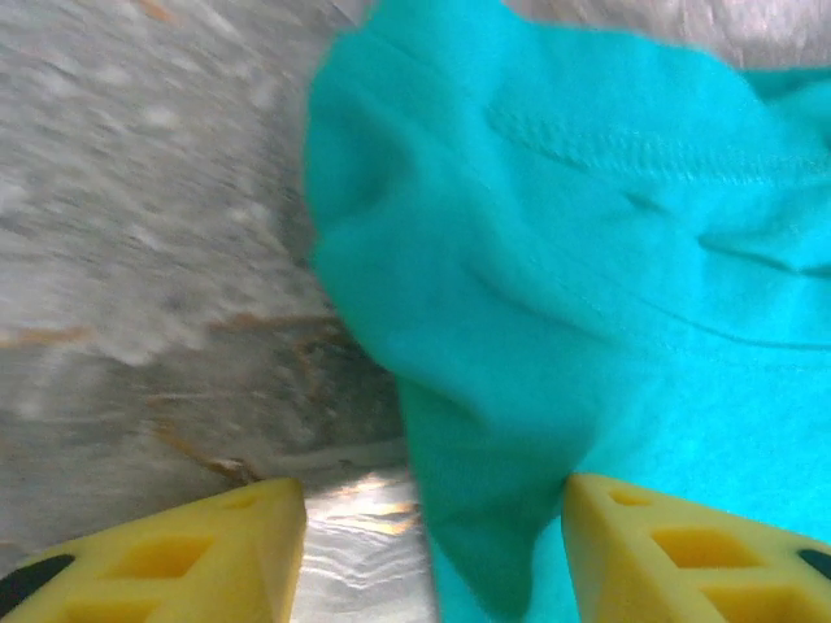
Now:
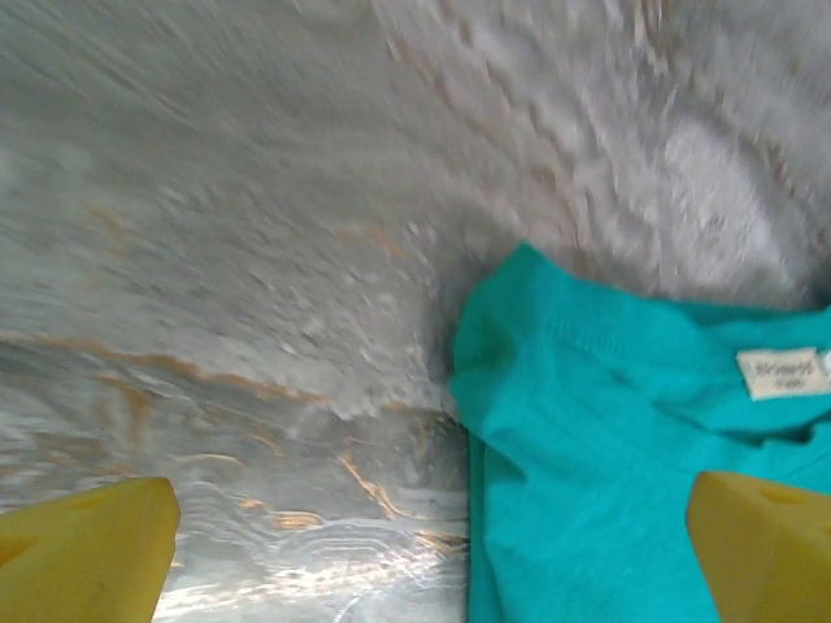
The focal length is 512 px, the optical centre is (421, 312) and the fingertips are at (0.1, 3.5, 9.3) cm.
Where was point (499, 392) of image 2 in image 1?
[401, 264]
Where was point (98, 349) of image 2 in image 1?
out of view
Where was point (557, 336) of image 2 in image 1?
[515, 139]
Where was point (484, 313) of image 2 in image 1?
[346, 104]
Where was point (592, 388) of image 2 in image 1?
[593, 228]
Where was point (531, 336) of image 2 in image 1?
[459, 143]
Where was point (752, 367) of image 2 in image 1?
out of view
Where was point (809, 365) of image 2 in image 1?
out of view
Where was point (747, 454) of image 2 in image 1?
out of view
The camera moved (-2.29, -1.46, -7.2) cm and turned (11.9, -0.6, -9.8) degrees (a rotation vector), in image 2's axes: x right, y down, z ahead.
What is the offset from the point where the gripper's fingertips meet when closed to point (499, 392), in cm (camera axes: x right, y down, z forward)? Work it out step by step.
Match in image 1: (401, 264)
Lens distortion: small
With the camera's turn undone = (401, 264) rotated by (-11.9, 0.6, 9.8) degrees = (406, 368)
Shift in x = 406 - 499 = -93 px
Pixels from centre = 406 - 421 = -15 px
Depth = (focal length · move right - pixels from centre · move ahead) / shift = (512 · (-2.29) - (-15) · (-7.2)) / (-93) = (-1172.48 - 108) / (-93) = -1280.48 / (-93) = 13.8 cm
Right of the camera = (x - centre x) · depth / focal length = (499 - 421) · 13.8 / 512 = 2.1 cm
Down from the camera = (y - centre y) · depth / focal length = (392 - 312) · 13.8 / 512 = 2.2 cm
Offset = (right, down, depth) - fingertips = (2.1, 2.2, 13.8) - (0.1, 3.5, 9.3) = (2.0, -1.3, 4.5) cm
Is that point where the fingertips would close? no
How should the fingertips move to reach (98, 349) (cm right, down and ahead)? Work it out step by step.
Match in image 1: out of view, so can't triangulate
Depth by eye ≈ 12.3 cm
Right of the camera = (x - centre x) · depth / focal length = (98 - 421) · 12.3 / 512 = -7.8 cm
Down from the camera = (y - centre y) · depth / focal length = (349 - 312) · 12.3 / 512 = 0.9 cm
Offset = (right, down, depth) - fingertips = (-7.8, 0.9, 12.3) - (0.1, 3.5, 9.3) = (-7.9, -2.6, 3.0) cm
Is that point where the fingertips would close? no
